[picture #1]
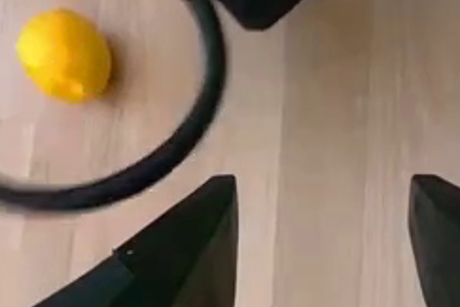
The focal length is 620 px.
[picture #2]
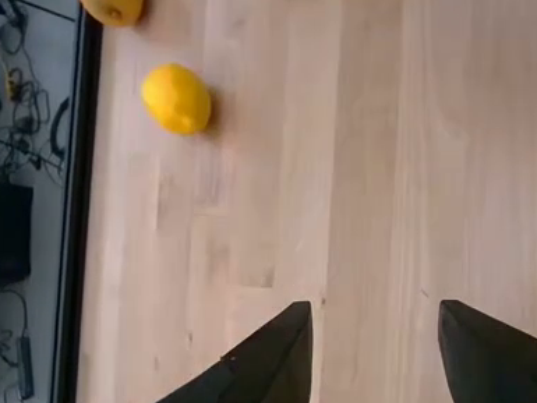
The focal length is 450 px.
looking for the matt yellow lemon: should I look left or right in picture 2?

Left.

